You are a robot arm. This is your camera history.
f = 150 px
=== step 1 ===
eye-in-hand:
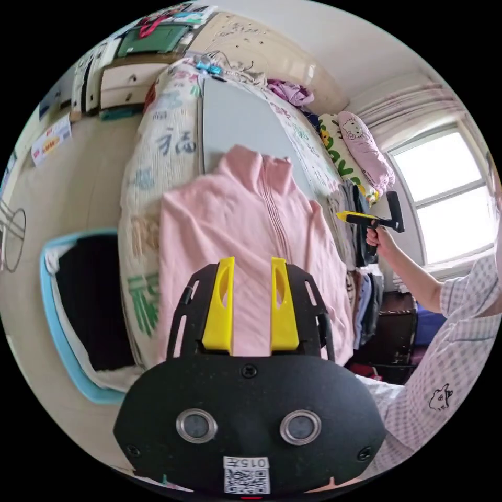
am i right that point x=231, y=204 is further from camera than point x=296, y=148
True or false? false
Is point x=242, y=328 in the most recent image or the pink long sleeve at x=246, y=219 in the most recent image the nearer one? I'd say point x=242, y=328 in the most recent image.
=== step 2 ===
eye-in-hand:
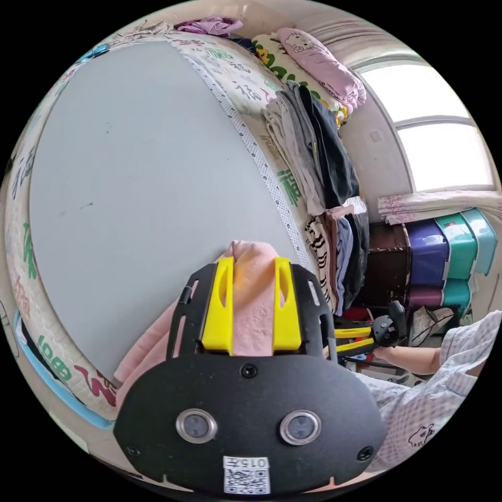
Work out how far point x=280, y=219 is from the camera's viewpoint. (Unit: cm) Roughly 29.6cm from the viewpoint.
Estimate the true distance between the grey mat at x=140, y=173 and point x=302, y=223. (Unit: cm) Somewhere around 34.9cm.
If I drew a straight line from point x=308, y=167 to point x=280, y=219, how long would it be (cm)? About 17.7cm apart.
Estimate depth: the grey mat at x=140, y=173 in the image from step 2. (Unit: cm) Depth: 14.5cm.
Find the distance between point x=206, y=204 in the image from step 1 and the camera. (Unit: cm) The camera is 25.9cm from point x=206, y=204 in the image from step 1.
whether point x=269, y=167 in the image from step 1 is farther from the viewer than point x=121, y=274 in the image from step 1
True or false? true
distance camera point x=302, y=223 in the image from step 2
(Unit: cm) Looks like 35.4cm.
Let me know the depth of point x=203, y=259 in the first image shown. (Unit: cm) Its depth is about 24.1cm.
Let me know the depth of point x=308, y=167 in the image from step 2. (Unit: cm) It's roughly 32.3cm from the lens.
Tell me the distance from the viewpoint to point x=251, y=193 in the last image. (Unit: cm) Maybe 25.7cm.
